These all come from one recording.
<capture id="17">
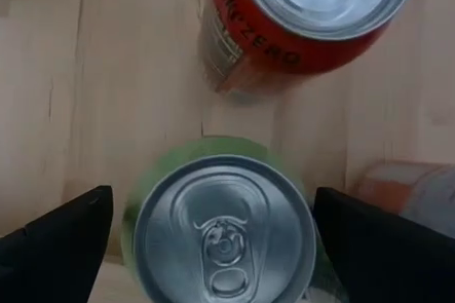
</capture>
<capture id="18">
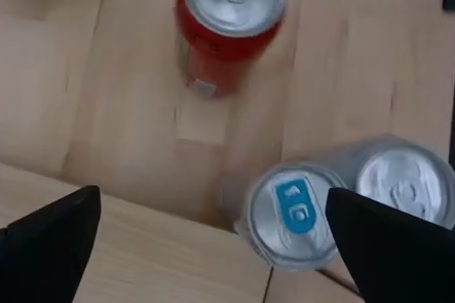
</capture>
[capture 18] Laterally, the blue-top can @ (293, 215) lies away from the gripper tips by 1.6 in to the right.
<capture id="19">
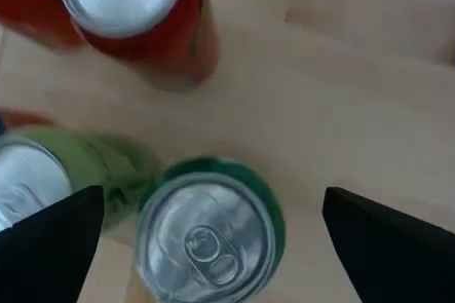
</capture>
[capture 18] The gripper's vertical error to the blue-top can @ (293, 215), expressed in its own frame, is 1.1 in down.
